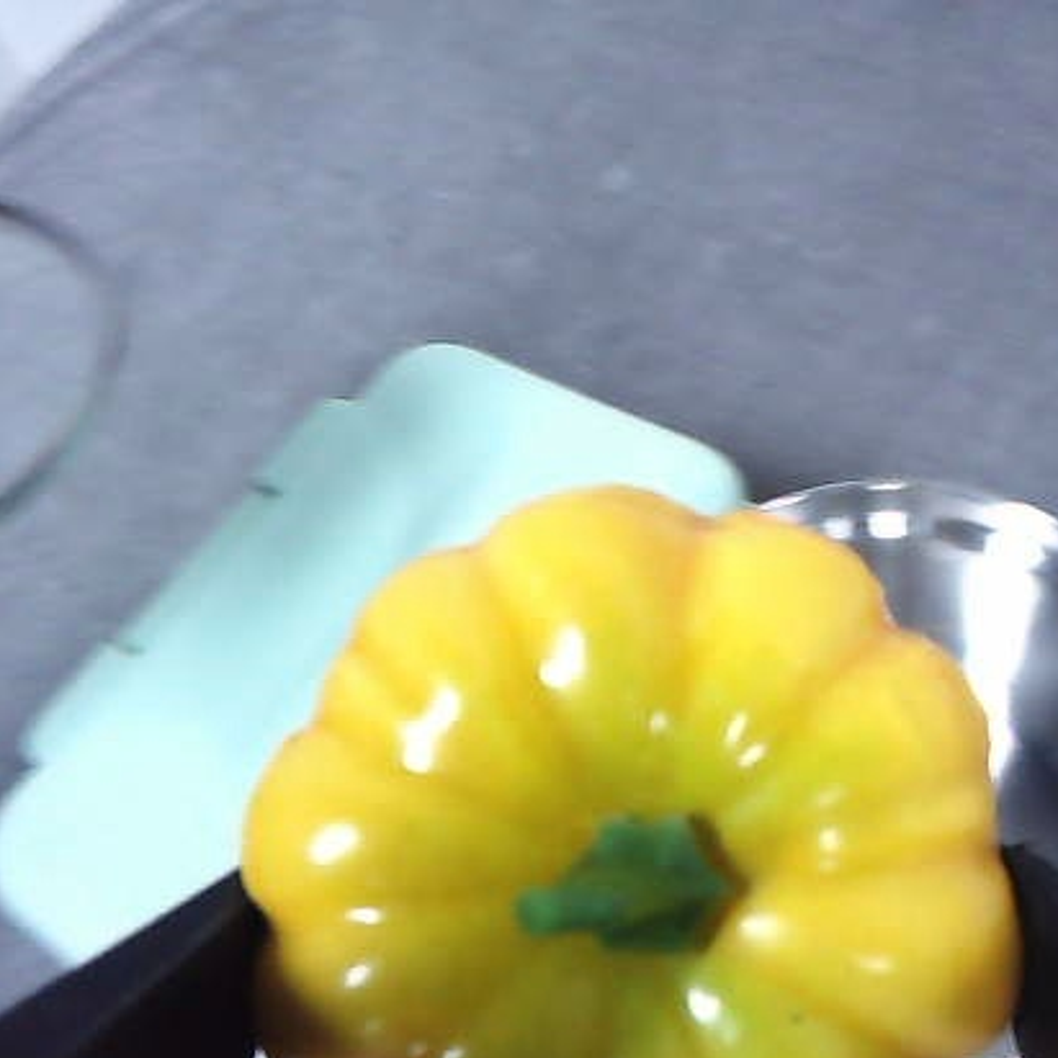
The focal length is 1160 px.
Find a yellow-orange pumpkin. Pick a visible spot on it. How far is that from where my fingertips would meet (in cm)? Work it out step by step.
Where the fingertips would meet: at (642, 892), depth ≈ 12.3 cm
Yellow-orange pumpkin: at (626, 853), depth ≈ 9.9 cm
Ahead = object depth - fingertip depth = 9.9 - 12.3 = -2.4 cm
Right of the fingertips ≈ -0.2 cm
Down from the fingertips ≈ -0.9 cm
Total distance = sqrt(ahead^2 + right^2 + down^2) = sqrt((-2.4)^2 + (-0.2)^2 + (-0.9)^2) = 2.6 cm
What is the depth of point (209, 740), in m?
0.393
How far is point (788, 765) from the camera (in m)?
0.102
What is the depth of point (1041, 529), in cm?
30.1
